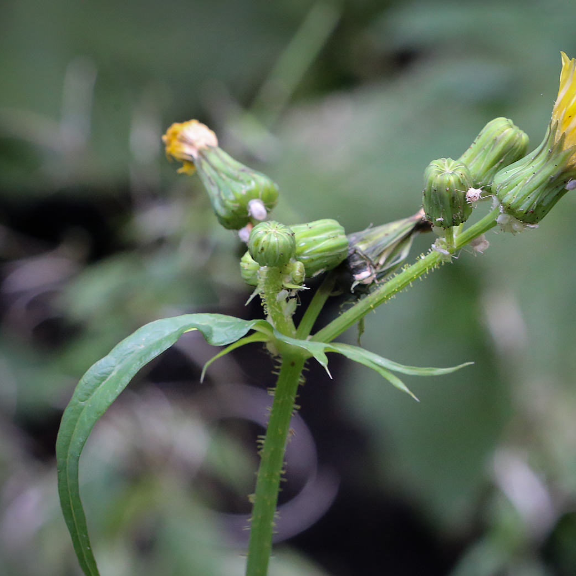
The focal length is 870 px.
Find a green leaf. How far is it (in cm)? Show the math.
Position in the image: (105, 393)
Edge pixels: (64, 514), (184, 314)
Apparent size = √((184 − 64)² + (514 − 314)²) = 233 px
Actual size ≈ 2.4 cm
Distance = focal length × actual size ÷ apparent size = 870 × 2.4 ÷ 233 = 9.0 cm
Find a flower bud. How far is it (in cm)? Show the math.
Position in the image: (221, 174)
Edge pixels: (171, 126), (263, 217)
Apparent size = √((263 − 171)² + (217 − 126)²) = 129 px
Actual size ≈ 1.6 cm
Distance = focal length × actual size ÷ apparent size = 870 × 1.6 ÷ 129 = 10.8 cm
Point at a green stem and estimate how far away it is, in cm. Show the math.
Position in the image: (401, 281)
Edge pixels: (314, 340), (497, 214)
Apparent size = √((497 − 314)² + (340 − 214)²) = 222 px
Actual size ≈ 2.4 cm
Distance = focal length × actual size ÷ apparent size = 870 × 2.4 ÷ 222 = 9.4 cm
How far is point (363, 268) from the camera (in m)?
0.102
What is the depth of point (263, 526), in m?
0.095
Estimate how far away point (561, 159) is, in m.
0.098
